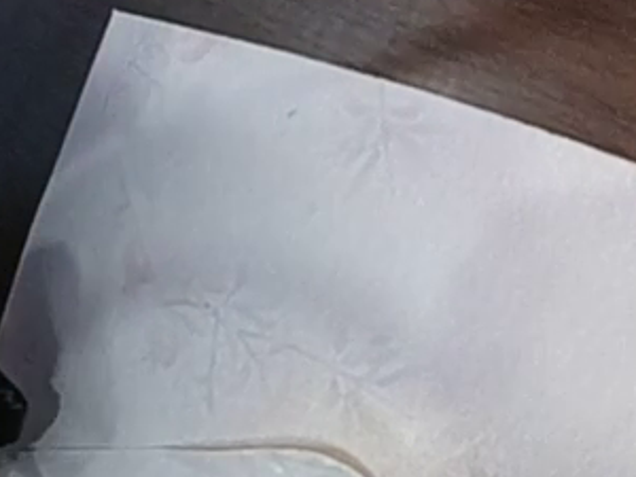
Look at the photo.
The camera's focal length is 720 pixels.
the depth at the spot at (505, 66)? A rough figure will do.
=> 9cm.
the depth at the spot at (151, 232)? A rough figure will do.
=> 12cm.
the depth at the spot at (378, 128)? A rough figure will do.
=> 10cm.
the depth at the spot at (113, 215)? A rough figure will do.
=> 13cm.
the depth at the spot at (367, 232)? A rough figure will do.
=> 10cm.
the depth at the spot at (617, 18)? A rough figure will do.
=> 8cm.
